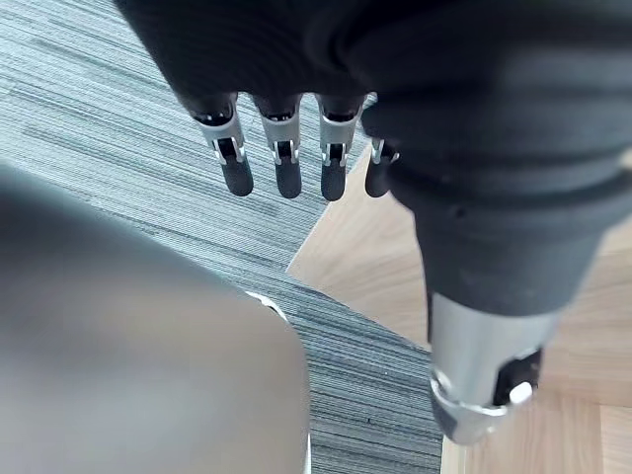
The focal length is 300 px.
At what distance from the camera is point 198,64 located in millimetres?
66

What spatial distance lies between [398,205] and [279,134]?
0.147 m

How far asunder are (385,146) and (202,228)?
56.6 cm

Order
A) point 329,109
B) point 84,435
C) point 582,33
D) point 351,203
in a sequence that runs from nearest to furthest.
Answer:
point 582,33 → point 84,435 → point 329,109 → point 351,203

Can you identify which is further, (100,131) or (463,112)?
(100,131)

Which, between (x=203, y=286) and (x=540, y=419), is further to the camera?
(x=540, y=419)

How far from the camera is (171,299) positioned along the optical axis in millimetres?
115

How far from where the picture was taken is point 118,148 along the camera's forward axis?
2.052ft

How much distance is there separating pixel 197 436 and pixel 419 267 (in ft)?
0.900

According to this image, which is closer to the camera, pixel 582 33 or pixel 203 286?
pixel 582 33

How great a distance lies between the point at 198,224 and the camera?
0.623 metres

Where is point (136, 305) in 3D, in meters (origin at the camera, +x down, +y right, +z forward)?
(0.021, -0.067, 0.106)

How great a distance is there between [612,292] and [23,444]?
1.129ft

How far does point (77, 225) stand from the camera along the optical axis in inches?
4.01

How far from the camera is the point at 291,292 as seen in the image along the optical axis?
2.076ft

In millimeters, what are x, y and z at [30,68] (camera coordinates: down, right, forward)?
(-377, -629, 625)

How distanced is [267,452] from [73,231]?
11.0cm

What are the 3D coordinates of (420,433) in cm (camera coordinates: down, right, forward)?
(38.3, 19.3, 61.7)

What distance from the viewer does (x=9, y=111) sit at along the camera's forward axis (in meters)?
0.587

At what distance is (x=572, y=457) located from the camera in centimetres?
61.0

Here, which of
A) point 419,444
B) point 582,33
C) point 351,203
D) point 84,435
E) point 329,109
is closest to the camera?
point 582,33

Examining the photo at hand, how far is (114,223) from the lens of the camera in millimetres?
113

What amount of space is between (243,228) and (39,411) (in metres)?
0.578
